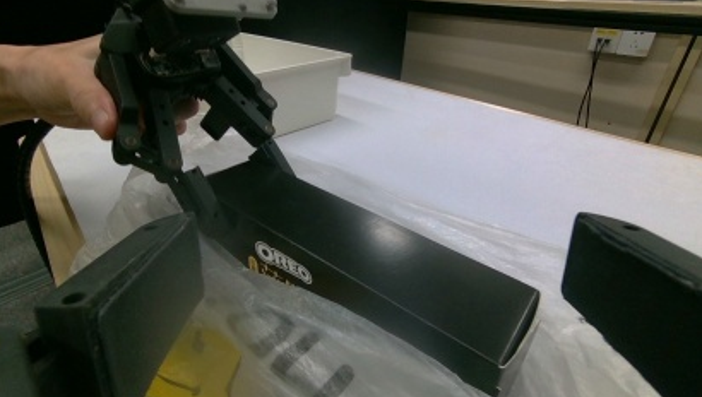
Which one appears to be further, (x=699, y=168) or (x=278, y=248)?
(x=699, y=168)

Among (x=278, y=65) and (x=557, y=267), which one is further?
(x=278, y=65)

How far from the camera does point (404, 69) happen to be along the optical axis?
68.36 inches

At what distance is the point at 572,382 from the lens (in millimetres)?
178

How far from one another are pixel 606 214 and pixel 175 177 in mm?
315

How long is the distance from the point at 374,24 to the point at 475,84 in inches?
19.63

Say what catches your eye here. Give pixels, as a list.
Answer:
- box (428, 295)

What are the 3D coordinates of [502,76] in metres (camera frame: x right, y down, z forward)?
(0.604, -0.488, 1.486)

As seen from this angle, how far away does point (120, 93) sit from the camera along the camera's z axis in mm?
189

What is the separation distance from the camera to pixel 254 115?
0.787ft

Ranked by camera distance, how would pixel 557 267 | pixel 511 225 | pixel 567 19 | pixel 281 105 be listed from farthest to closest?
pixel 567 19 > pixel 281 105 > pixel 511 225 > pixel 557 267

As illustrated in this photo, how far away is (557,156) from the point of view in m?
0.388

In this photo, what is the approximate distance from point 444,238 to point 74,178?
361 mm

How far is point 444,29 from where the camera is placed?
5.070ft

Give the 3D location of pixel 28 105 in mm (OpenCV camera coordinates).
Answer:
(-214, -62, 243)

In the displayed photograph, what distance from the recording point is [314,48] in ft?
1.615

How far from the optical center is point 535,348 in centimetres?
19.4

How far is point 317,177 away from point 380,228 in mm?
180
